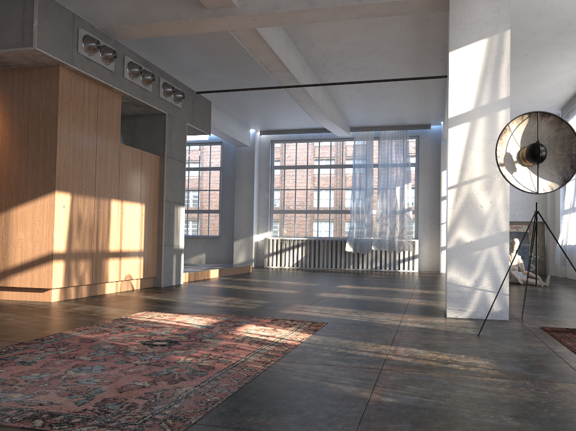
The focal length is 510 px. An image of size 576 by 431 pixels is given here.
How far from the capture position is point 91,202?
6.46 m

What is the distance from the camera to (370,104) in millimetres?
11796

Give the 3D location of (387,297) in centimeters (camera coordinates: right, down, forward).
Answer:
(135, 111, 680)

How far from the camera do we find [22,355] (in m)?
3.14

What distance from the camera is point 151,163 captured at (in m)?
7.81

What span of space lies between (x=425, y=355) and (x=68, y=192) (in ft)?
15.2

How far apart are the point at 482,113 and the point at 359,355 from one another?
302 centimetres

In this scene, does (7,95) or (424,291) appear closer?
(7,95)

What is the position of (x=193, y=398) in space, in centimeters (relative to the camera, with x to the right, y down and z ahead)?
(-43, 84, 232)

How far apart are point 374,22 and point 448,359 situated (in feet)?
18.7

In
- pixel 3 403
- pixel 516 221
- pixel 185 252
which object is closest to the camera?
pixel 3 403

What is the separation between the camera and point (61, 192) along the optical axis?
5.96m

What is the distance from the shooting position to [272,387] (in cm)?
250

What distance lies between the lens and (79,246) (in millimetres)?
6255

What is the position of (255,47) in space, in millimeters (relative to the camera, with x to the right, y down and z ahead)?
(-466, -2391, 7279)

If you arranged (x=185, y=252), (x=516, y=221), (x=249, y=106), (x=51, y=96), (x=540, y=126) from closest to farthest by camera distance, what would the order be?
(x=540, y=126) → (x=51, y=96) → (x=249, y=106) → (x=516, y=221) → (x=185, y=252)

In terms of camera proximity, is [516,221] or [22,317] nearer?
[22,317]

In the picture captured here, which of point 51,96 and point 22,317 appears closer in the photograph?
point 22,317

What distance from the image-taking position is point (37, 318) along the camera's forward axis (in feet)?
15.2

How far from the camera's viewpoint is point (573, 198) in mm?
10719

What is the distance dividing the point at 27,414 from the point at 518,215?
1310 centimetres

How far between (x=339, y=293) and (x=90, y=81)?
170 inches

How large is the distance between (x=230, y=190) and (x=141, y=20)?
9.15m
